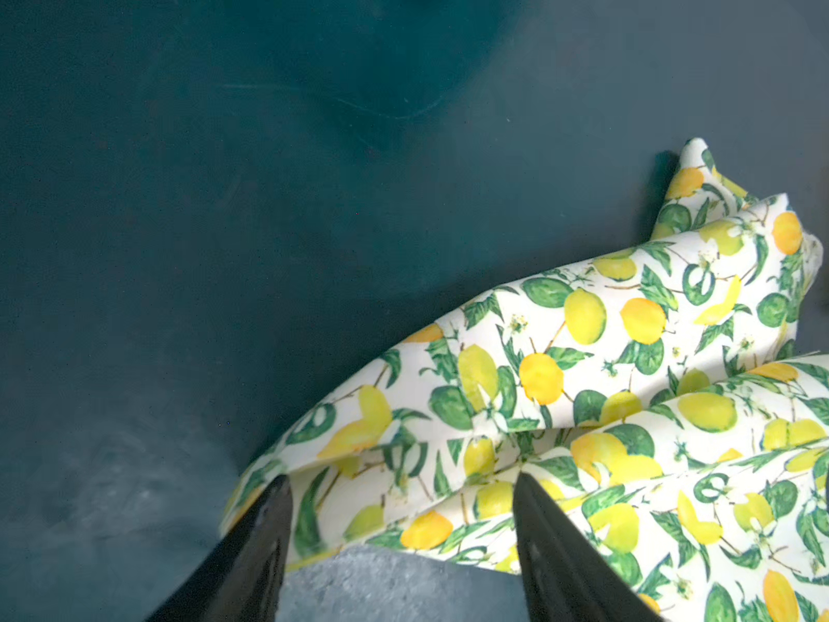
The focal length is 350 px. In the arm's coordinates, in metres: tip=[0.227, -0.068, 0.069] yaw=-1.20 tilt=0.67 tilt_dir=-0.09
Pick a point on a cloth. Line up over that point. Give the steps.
Cloth: pixel (601, 377)
Going straight down, the gripper lands at: (374, 474)
Error right in the picture ≈ 0.105 m
Error up in the picture ≈ 0.027 m
Picture right, in the arm's axes = (cos(yaw), sin(yaw)) = (cos(-1.20), sin(-1.20)) = (0.362, -0.932)
Picture up, in the arm's axes = (-sin(yaw), cos(yaw)) = (0.932, 0.362)
Move = error right × picture right + error up × picture up = 0.105 × (0.362, -0.932) + 0.027 × (0.932, 0.362) = (0.063, -0.088) m
Target = tip + move = (0.227, -0.068) + (0.063, -0.088) = (0.290, -0.156) m
Distance to move = √(0.063² + (-0.088)²) = 0.108 m
Lined up before the move (within 0.02 m)? 0.108 ≥ 0.02, so no
